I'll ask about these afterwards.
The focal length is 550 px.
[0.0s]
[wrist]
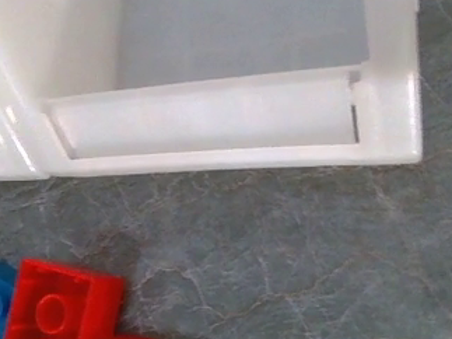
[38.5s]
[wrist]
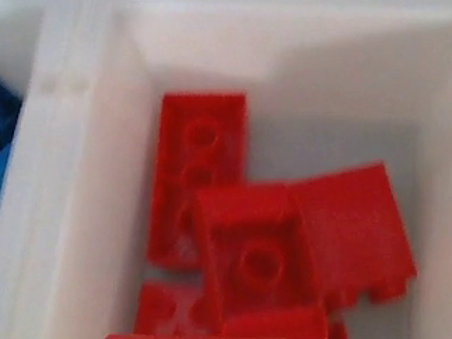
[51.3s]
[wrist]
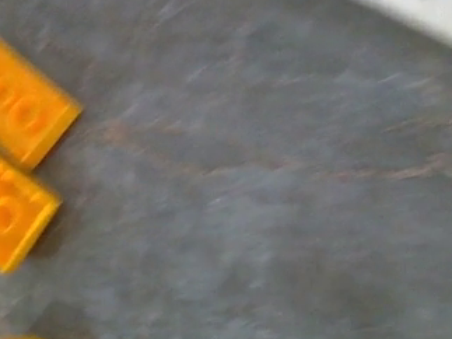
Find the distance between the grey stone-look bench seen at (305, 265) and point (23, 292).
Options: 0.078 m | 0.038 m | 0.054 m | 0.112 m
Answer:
0.112 m
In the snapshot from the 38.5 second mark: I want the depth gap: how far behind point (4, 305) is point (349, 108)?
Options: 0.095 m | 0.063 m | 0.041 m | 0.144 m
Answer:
0.063 m
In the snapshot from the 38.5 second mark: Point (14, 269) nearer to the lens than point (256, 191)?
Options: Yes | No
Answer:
Yes
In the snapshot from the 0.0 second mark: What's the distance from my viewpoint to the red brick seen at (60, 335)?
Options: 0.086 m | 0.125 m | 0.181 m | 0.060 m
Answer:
0.181 m
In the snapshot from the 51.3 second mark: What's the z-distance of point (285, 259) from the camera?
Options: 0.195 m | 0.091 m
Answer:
0.195 m
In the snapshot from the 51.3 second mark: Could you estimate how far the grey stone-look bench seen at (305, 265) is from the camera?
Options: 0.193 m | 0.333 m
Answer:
0.193 m
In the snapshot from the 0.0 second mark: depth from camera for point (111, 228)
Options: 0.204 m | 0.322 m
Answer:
0.204 m
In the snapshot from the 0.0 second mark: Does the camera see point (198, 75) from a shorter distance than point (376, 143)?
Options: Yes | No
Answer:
No
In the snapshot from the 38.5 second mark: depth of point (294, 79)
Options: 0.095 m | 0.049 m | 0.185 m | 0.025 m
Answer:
0.185 m
